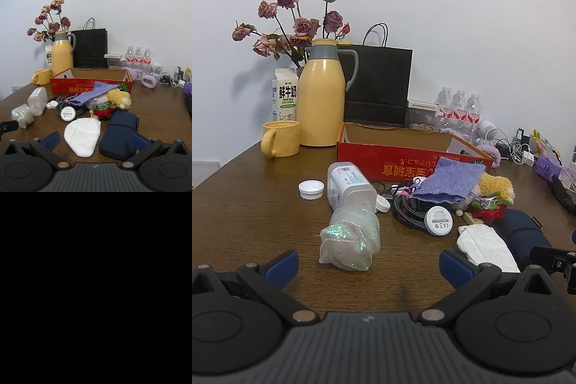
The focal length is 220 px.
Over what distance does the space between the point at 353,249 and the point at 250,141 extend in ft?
2.859

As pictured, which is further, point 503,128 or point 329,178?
point 503,128

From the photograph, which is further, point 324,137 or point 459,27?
point 459,27

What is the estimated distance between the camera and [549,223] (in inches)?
14.35

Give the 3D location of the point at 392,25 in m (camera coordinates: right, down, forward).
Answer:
(0.044, -0.631, 0.661)

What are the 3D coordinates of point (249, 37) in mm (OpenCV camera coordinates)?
(-535, -642, 612)

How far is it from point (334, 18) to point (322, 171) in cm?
47.6

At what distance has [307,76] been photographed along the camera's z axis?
51.1 centimetres

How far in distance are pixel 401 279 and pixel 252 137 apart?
2.920ft

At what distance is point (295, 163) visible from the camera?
0.466 metres

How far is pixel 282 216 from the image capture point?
285mm

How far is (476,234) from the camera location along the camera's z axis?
27.6cm

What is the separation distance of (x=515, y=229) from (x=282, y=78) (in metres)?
0.711

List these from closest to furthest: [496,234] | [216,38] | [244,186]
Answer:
1. [496,234]
2. [244,186]
3. [216,38]

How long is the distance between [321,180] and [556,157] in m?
0.776

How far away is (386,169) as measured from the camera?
0.417m

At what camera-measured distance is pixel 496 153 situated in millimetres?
626

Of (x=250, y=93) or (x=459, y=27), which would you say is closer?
(x=459, y=27)

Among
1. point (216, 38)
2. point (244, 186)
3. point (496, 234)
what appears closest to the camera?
point (496, 234)

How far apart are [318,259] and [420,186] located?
20.5cm

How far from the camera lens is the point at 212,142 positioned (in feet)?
2.585

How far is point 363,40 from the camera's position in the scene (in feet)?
2.240

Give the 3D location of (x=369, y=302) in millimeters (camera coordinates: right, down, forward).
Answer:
(-12, 101, 183)
